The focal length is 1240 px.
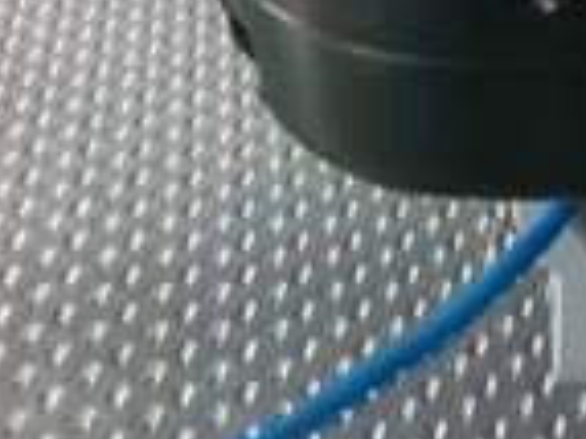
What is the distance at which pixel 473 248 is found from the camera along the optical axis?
476mm

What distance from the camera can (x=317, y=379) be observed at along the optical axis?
0.416 m

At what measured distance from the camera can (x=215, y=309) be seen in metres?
0.444

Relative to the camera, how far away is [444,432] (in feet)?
1.308

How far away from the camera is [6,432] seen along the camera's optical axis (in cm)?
39.6

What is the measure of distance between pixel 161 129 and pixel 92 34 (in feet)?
0.279

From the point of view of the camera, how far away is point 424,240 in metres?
0.479

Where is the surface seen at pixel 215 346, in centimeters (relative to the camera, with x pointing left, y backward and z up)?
(2.6, -42.8, -4.3)

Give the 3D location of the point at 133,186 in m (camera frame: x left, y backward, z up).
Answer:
(0.060, -0.502, 0.012)

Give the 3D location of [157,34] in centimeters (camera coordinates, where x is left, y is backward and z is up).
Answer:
(6.0, -59.9, 8.4)

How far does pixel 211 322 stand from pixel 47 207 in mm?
90

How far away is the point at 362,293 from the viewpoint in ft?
1.481

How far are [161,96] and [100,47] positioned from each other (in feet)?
0.157

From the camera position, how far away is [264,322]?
43.9 cm

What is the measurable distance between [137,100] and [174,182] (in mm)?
63

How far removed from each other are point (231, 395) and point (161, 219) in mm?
99

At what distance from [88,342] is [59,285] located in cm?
3.2

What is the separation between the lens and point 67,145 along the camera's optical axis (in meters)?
0.524
